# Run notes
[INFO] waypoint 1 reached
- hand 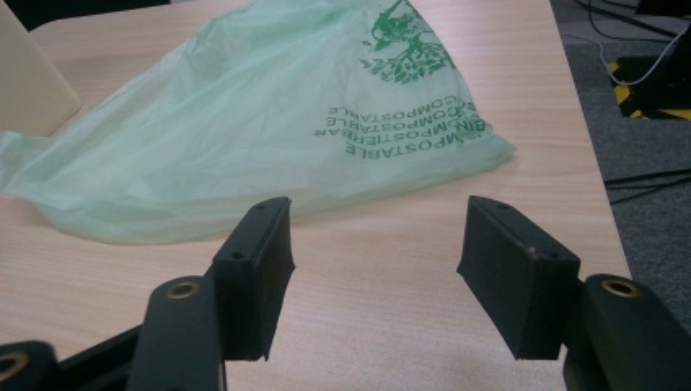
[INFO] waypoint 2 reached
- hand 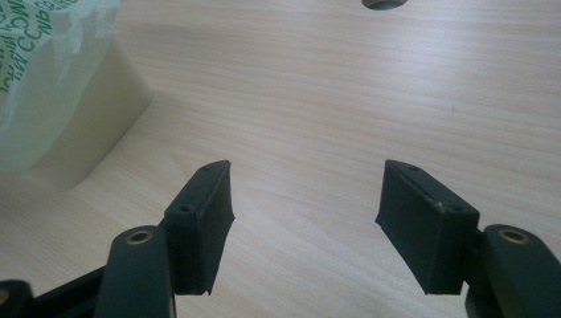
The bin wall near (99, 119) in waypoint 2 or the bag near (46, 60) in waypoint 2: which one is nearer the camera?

the bag

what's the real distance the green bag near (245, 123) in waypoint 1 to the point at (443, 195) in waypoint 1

approx. 0.165 metres

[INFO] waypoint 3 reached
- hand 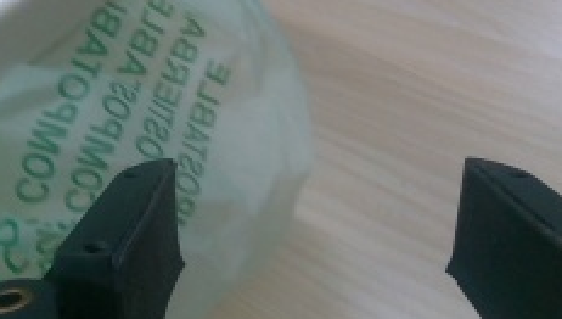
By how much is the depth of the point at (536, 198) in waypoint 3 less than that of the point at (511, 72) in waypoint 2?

0.136 metres

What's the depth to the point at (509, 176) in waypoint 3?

approx. 0.093 metres

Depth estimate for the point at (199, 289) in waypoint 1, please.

approx. 0.066 metres

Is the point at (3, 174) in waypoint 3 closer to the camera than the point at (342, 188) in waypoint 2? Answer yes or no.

yes

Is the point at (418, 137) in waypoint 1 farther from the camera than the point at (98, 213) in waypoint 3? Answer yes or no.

yes

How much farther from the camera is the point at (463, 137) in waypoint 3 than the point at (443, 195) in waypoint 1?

0.087 metres

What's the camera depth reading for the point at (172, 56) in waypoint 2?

approx. 0.349 metres

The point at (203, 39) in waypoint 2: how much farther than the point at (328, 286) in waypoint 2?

approx. 0.186 metres

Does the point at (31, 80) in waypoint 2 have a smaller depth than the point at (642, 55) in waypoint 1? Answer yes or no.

yes

